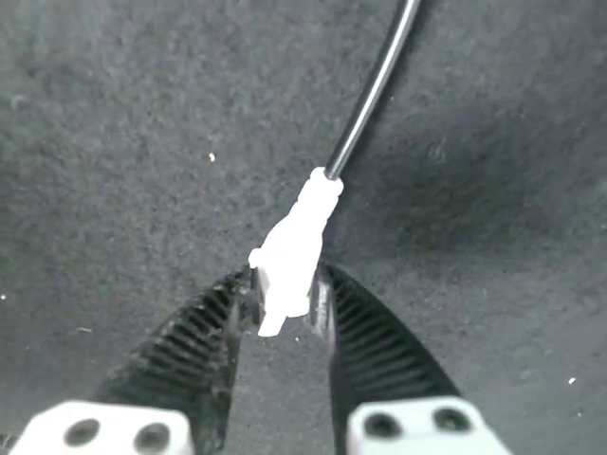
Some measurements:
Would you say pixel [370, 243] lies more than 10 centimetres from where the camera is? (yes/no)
yes
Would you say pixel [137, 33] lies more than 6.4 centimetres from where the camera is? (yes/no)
yes
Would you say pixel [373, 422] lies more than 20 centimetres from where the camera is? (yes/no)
no
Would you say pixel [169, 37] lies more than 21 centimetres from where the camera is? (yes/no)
no
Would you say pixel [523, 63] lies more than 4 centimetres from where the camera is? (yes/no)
yes
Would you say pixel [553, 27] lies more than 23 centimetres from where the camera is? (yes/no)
no
